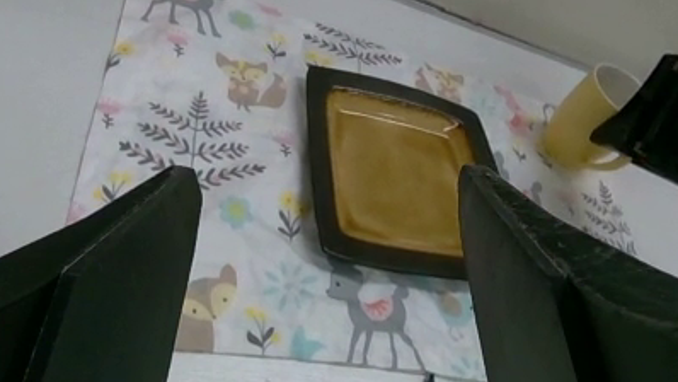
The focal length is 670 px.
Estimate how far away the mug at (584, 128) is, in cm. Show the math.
Physical size ≈ 10.7 cm
Edge pixels: (581, 170), (590, 71)
Apparent size = sqrt((590 - 581)^2 + (170 - 71)^2) = 99 px
Distance from the camera = focal length * physical size / apparent size = 670 * 10.7 / 99 = 72.4 cm
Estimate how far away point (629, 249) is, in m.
0.692
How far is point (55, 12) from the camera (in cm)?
54.3
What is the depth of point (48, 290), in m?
0.079
